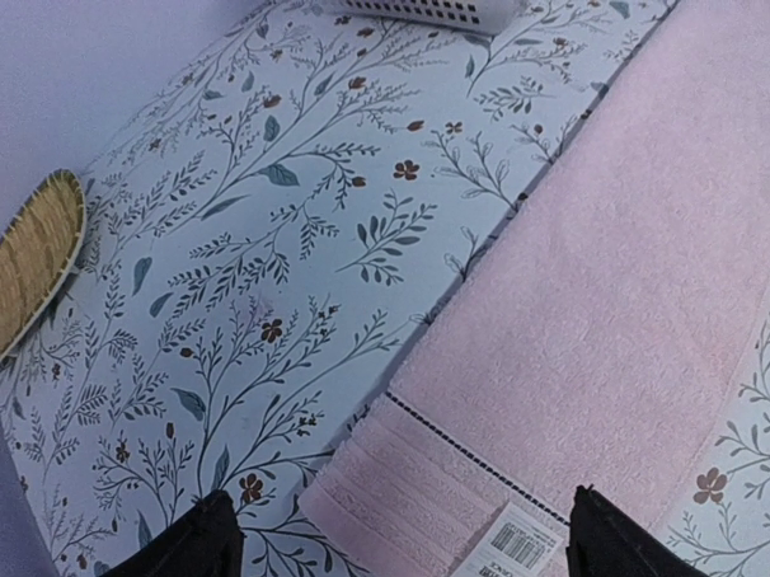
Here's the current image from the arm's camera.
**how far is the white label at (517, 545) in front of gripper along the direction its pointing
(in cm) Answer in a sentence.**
Projected onto the approach axis, the distance from the fingertips to the white label at (517, 545) comes to 4.4 cm.

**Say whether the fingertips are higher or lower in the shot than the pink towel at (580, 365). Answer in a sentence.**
The fingertips are lower in the shot.

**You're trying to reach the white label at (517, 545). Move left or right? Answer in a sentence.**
For alignment with the white label at (517, 545), the direction of travel is right.

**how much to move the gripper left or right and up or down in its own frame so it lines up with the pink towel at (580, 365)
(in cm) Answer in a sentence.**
The alignment correction needed for the pink towel at (580, 365) in the tool frame is 8.4 cm to the right and 2.6 cm down.

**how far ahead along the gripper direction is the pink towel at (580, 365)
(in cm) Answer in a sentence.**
The approach-axis offset between the TCP and the pink towel at (580, 365) is 10.0 cm.

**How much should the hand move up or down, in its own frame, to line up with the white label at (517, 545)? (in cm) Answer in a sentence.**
The up/down offset of the white label at (517, 545) from the tool axis, in the tool frame, is 8.8 cm down.

